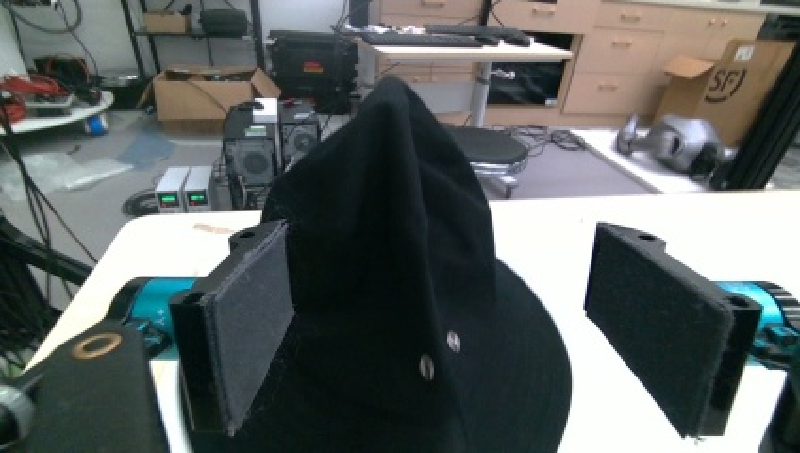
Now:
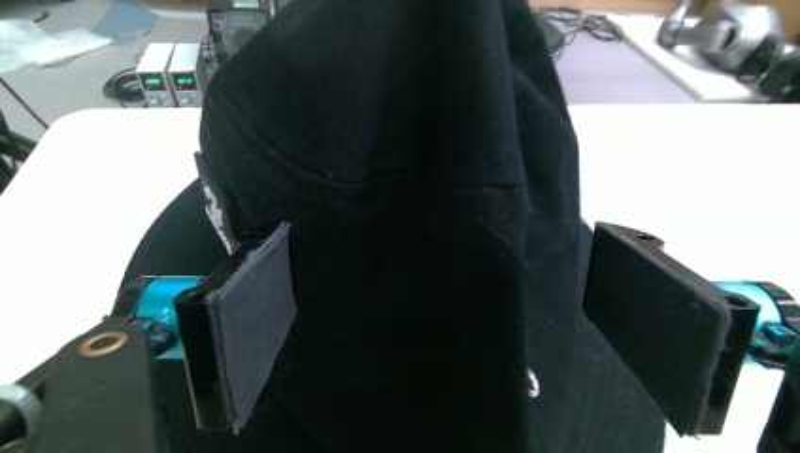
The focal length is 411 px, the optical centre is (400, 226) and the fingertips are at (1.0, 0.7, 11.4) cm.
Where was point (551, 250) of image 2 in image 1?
[472, 274]
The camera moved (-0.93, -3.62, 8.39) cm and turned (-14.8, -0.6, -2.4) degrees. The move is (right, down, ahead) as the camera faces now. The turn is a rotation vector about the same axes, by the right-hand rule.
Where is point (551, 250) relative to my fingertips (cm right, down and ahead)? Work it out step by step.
In image 1: (472, 274)
Lens distortion: small
Corrected for the turn = (472, 274) rotated by (14.8, 0.6, 2.4) degrees = (477, 170)
Disparity in y = 170 − 250 = -80 px
Pixels from centre = 170 − 226 = -56 px
Depth = (focal length × move down − pixels from centre × move ahead) / disparity = (411 × (-3.62) − (-56) × 8.39) / (-80) = (-1487.82 − (-469.84)) / (-80) = -1017.98 / (-80) = 12.7 cm
Right of the camera = (x − centre x) × depth / focal length = (551 − 400) × 12.7 / 411 = 4.7 cm
Down from the camera = (y − centre y) × depth / focal length = (250 − 226) × 12.7 / 411 = 0.7 cm
From the fingertips = (right, down, depth) − fingertips = (4.7, 0.7, 12.7) − (1.0, 0.7, 11.4) = (3.7, 0.0, 1.3) cm
If I closed now, would that point be between the fingertips? maybe
